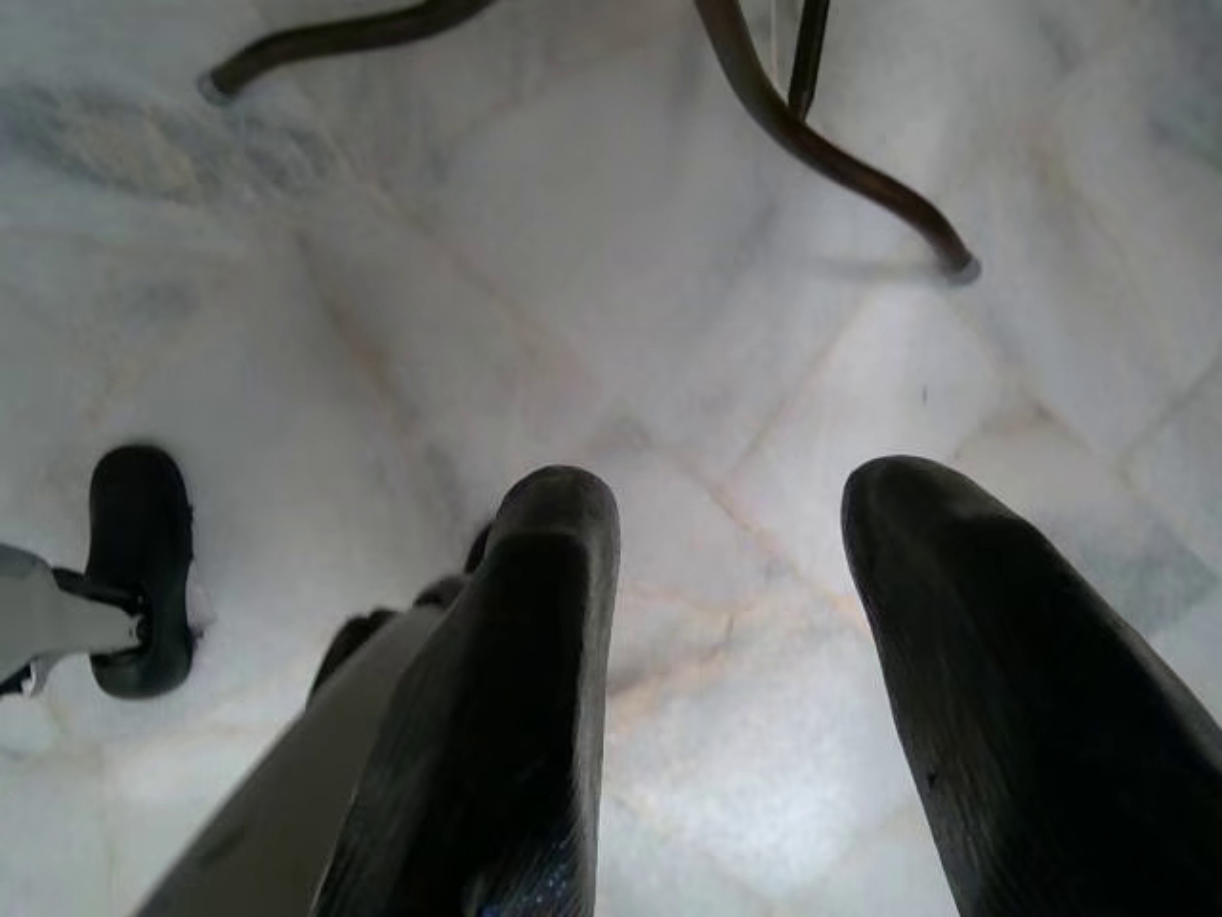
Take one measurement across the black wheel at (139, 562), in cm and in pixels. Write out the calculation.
Physical size ≈ 19.6 cm
Endpoints: (137, 445), (142, 698)
Size in pixels = √((142 − 137)² + (698 − 445)²) = 253 px
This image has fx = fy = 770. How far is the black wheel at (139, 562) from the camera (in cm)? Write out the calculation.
Depth = focal length × physical size ÷ size in pixels = 770 × 19.6 ÷ 253 = 59.7 cm
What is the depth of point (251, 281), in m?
0.623
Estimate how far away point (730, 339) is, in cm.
64.7
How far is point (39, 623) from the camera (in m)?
0.449
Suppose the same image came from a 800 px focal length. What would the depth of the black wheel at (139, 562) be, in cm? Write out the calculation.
Depth = focal length × physical size ÷ size in pixels = 800 × 19.6 ÷ 253 = 62.0 cm
